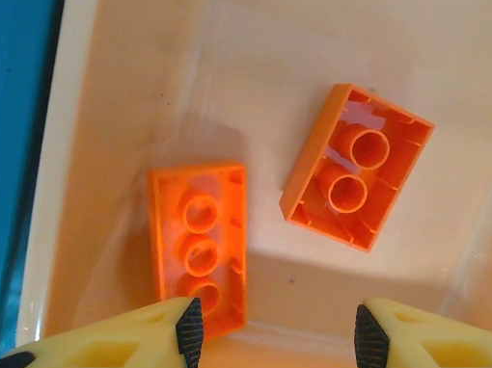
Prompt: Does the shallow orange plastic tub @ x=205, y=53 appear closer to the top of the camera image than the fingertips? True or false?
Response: True.

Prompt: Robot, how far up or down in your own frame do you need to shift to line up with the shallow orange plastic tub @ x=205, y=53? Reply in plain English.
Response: For the arm to point straight at the shallow orange plastic tub @ x=205, y=53, its up/down shift in the gripper's own frame is 53 millimeters up.

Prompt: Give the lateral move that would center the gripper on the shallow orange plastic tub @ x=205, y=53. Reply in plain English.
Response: The sideways correction needed to align the end effector with the shallow orange plastic tub @ x=205, y=53 is 26 millimeters left.

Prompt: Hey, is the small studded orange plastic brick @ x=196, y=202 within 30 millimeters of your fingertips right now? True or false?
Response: false

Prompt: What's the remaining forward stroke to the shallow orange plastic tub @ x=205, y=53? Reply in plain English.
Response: The along-axis distance from the fingertips to the shallow orange plastic tub @ x=205, y=53 works out to 64 millimeters.

